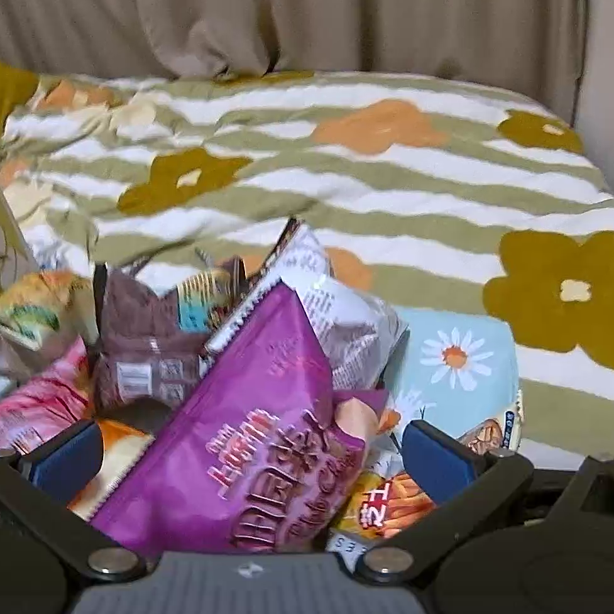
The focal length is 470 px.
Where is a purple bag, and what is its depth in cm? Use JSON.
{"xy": [254, 467], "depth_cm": 17.2}
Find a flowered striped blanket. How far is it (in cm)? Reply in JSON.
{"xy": [442, 195], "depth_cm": 70.9}
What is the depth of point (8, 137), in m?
1.059
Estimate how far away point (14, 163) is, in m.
1.033
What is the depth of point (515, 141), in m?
0.790
